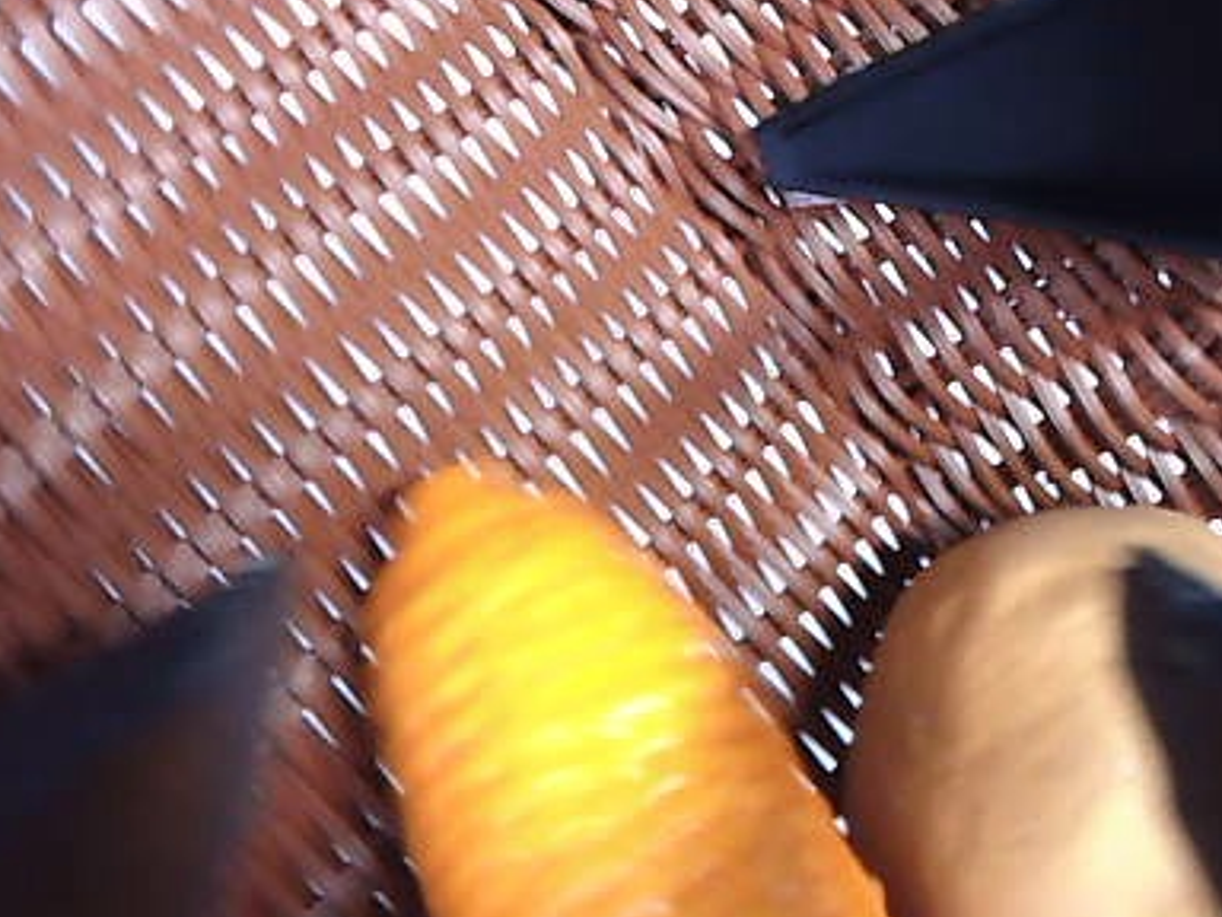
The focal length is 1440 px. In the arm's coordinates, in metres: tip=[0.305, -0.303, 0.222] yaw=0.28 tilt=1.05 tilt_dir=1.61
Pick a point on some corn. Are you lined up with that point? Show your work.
Corn: at (625, 788)
Where the gripper would land if it went straight down: (541, 785)
Error right in the picture ≈ 0.011 m
Error up in the picture ≈ 0.001 m
Picture right, in the arm's axes = (cos(yaw), sin(yaw)) = (cos(0.28), sin(0.28)) = (0.961, 0.276)
Picture up, in the arm's axes = (-sin(yaw), cos(yaw)) = (-0.276, 0.961)
Move = error right × picture right + error up × picture up = 0.011 × (0.961, 0.276) + 0.001 × (-0.276, 0.961) = (0.010, 0.004) m
Goal = tip + move = (0.305, -0.303) + (0.010, 0.004) = (0.315, -0.299) m
Length of the move = √(0.010² + 0.004²) = 0.011 m
Lined up (within 0.02 m)? 0.011 < 0.02, so yes
